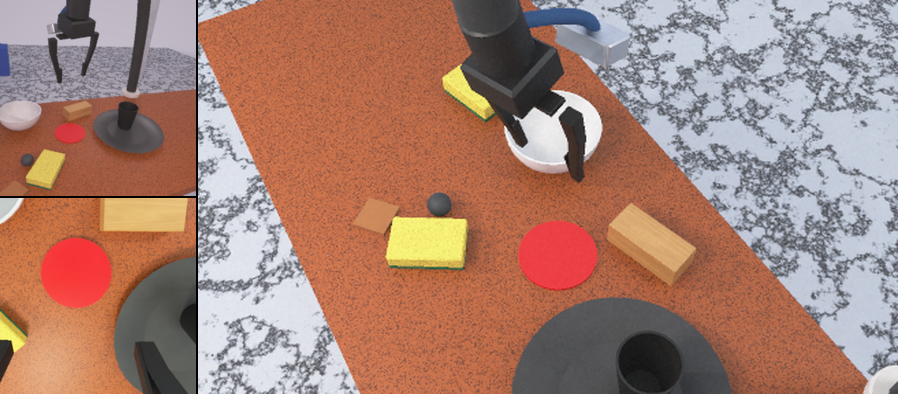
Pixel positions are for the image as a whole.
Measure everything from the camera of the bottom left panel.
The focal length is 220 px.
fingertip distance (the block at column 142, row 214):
20.5 centimeters.
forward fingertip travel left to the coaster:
19.4 centimeters.
